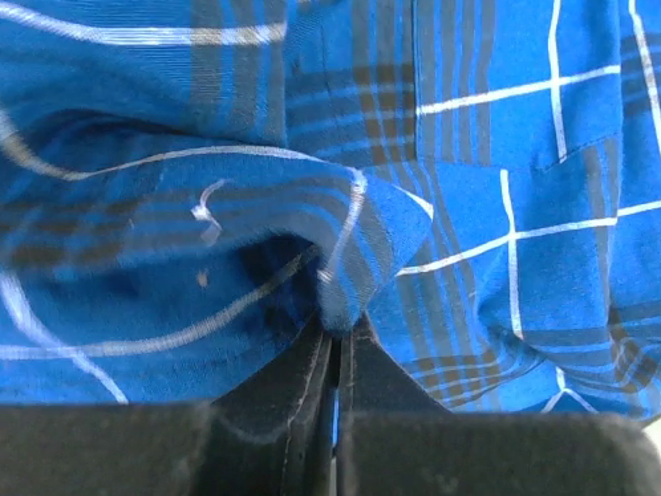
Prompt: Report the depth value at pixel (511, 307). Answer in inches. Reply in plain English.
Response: The range from the camera to pixel (511, 307) is 8.8 inches.

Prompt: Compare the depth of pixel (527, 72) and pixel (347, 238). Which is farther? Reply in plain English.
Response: From the camera's viewpoint, the farther of pixel (527, 72) and pixel (347, 238) is pixel (527, 72).

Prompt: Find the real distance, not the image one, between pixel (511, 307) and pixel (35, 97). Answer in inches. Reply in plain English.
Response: As the crow flies, pixel (511, 307) to pixel (35, 97) is 7.5 inches.

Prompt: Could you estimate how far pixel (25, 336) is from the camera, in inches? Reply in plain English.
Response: The z-distance from the camera to pixel (25, 336) is 5.4 inches.

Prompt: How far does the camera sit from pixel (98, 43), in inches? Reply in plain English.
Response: In this image, the depth of pixel (98, 43) is roughly 5.1 inches.

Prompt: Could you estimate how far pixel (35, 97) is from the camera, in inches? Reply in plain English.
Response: The depth at pixel (35, 97) is 5.3 inches.

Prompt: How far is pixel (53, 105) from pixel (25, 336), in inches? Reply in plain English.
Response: The actual distance between pixel (53, 105) and pixel (25, 336) is close to 2.4 inches.

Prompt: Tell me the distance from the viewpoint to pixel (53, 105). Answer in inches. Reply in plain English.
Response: Pixel (53, 105) lies at roughly 5.5 inches from the camera.

